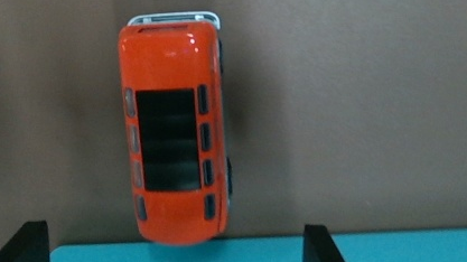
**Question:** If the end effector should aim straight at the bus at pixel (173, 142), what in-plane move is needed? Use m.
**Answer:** 0.005 to the left and 0.026 up

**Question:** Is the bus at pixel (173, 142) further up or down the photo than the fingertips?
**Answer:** up

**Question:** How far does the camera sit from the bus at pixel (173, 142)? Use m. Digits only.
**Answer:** 0.196

